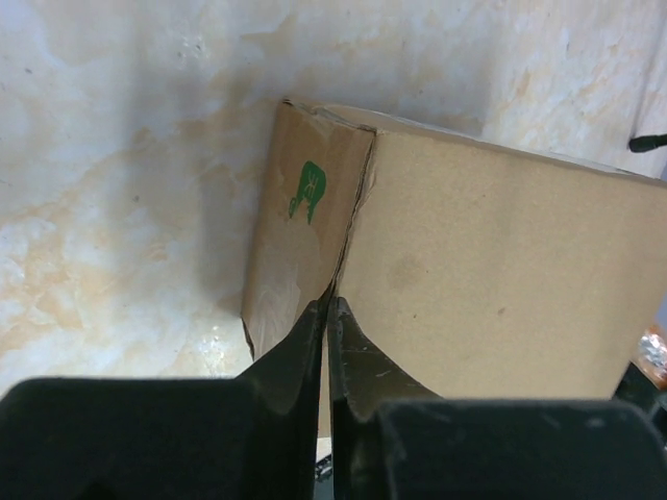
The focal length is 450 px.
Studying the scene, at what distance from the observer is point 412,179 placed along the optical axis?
14.1 centimetres

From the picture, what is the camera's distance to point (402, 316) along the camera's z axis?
0.163 metres

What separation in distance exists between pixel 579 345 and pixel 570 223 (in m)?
0.074

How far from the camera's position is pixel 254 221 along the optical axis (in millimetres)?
224

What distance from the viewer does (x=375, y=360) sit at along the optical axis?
0.305 feet

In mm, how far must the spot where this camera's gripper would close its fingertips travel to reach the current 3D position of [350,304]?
9

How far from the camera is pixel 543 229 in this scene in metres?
0.175

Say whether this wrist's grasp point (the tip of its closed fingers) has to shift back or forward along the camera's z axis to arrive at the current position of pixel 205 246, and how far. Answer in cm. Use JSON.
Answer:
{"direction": "forward", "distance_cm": 6.2}

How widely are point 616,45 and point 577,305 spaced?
1.026 feet

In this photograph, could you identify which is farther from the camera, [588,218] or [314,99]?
[314,99]

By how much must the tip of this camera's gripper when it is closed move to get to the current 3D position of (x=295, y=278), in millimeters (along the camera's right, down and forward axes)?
(-11, -8, 22)

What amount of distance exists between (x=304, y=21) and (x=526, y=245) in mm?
134

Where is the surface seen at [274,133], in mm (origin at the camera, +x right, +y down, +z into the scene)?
(-27, -53, 205)

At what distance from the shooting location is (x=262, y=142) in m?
0.208

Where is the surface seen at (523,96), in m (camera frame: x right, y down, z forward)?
(0.140, -0.114, 0.334)

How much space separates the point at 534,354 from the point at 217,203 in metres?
0.161

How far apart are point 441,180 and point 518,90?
22.6 centimetres

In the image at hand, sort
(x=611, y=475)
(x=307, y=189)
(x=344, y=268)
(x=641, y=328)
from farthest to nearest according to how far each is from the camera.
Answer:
(x=641, y=328)
(x=307, y=189)
(x=344, y=268)
(x=611, y=475)

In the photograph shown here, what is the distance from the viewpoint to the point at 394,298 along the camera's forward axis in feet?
0.518

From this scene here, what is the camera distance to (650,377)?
288 millimetres

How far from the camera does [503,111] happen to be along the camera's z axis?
326mm

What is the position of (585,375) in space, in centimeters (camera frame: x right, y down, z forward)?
(12.9, 6.5, 23.3)

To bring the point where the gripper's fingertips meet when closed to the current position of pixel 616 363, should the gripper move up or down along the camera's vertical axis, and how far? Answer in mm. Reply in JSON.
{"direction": "down", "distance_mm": 41}

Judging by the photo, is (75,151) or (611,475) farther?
(75,151)

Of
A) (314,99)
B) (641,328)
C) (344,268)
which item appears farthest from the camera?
(641,328)

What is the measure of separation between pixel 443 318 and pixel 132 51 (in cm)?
15.0

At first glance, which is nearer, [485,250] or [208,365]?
[485,250]
